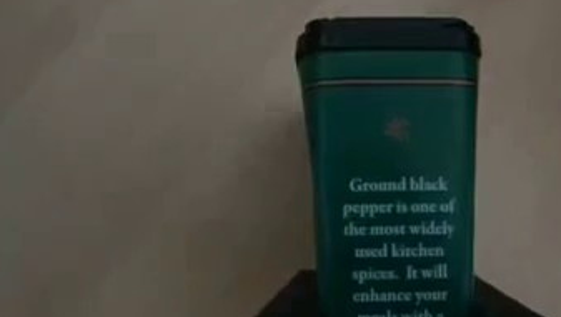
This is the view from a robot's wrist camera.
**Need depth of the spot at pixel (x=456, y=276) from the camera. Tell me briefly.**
82 mm.

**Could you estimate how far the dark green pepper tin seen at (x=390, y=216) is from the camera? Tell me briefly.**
About 83 mm from the camera.

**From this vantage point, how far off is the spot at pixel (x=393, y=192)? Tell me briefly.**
It's about 83 mm away.

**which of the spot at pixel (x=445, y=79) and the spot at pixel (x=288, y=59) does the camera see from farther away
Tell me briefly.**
Looks like the spot at pixel (x=288, y=59).

